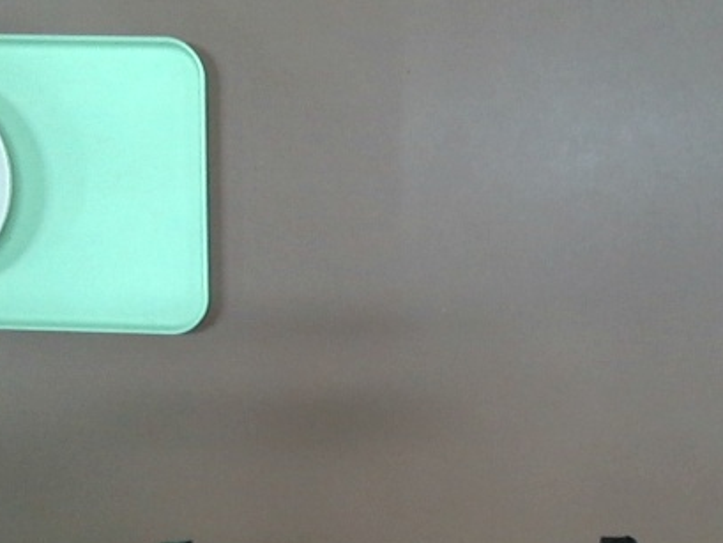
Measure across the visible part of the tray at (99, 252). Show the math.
True size ≈ 26.7 cm
Edge pixels: (38, 327), (44, 35)
Size in pixels = √((44 - 38)² + (327 - 35)²) = 292 px
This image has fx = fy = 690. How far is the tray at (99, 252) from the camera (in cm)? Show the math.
Depth = focal length × true size / size in pixels = 690 × 26.7 / 292 = 63.1 cm
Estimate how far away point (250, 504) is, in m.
0.66
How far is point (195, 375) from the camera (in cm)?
64.8
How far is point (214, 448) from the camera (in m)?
0.66
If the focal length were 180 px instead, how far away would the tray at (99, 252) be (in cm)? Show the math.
Depth = focal length × true size / size in pixels = 180 × 26.7 / 292 = 16.5 cm
